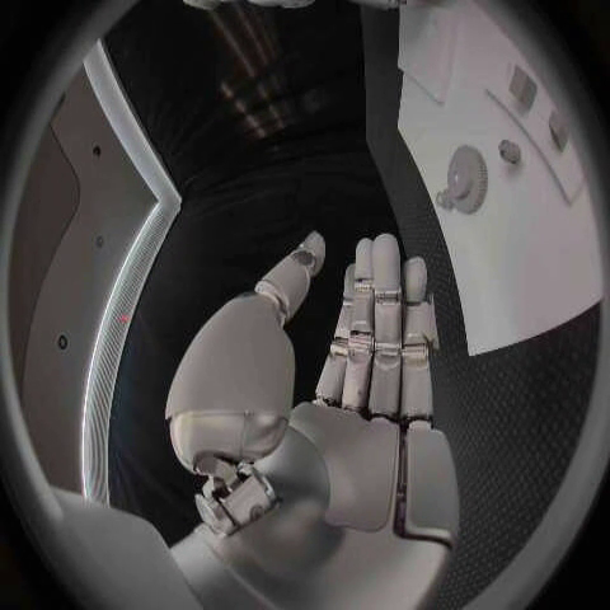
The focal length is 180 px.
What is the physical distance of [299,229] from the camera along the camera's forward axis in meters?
0.867

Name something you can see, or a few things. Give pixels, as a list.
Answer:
- gear (467, 172)

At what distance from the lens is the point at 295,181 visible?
39.39 inches

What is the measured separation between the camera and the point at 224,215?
110.0 centimetres

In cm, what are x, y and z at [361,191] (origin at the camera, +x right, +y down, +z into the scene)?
(29.5, -49.9, 84.4)

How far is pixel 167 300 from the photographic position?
3.353ft

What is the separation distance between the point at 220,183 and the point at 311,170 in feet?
2.911

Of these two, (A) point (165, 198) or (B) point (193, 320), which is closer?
(B) point (193, 320)

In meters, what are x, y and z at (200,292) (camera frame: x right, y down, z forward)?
(-0.642, -0.062, 0.931)

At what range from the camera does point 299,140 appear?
104.0 cm

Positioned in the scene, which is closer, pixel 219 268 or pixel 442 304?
pixel 442 304

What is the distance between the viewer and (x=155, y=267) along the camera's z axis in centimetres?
122.4

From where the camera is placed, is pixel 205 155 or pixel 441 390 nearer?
pixel 441 390

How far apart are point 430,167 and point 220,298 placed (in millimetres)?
950

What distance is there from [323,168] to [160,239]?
1.576m

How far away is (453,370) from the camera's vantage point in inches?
7.64

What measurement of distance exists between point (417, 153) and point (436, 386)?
0.317 m

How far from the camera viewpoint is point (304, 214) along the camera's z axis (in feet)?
2.924
